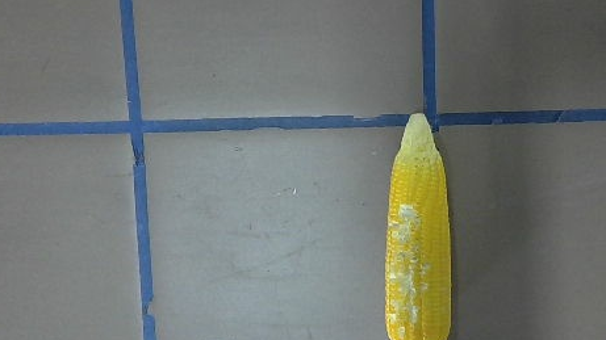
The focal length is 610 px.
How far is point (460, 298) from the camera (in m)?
0.51
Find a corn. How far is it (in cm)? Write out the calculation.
Position in the image: (418, 259)
Opposite edges: (387, 233), (448, 233)
Apparent size = 448 − 387 = 61 px
Real size ≈ 4.9 cm
Distance from the camera = focal length × real size ÷ apparent size = 610 × 4.9 ÷ 61 = 49.0 cm
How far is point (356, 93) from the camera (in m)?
0.49
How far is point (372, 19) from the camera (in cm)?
47.9
